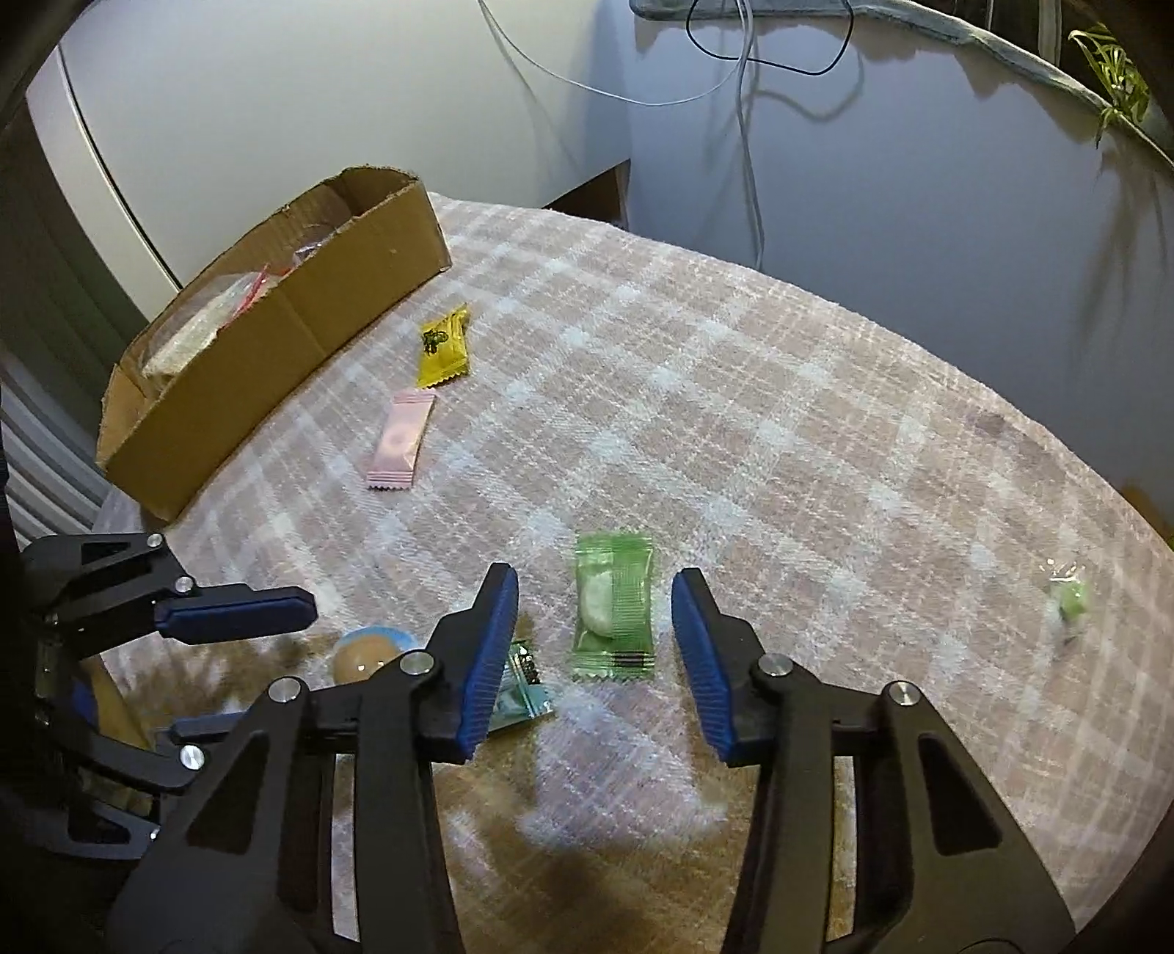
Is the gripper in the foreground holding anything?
No, its jaws are open on either side of a green packet and don't appear to be gripping it.
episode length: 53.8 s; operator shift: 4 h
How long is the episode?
53.8 s
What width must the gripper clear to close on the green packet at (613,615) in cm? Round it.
2 cm
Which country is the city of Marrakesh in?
Marrakesh is in Morocco.
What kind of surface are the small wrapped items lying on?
They are lying on a table covered with a fuzzy plaid cloth.
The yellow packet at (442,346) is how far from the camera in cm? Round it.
20 cm
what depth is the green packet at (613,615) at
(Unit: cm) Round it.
13 cm
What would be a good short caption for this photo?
Robot gripper reaching for wrapped sweets
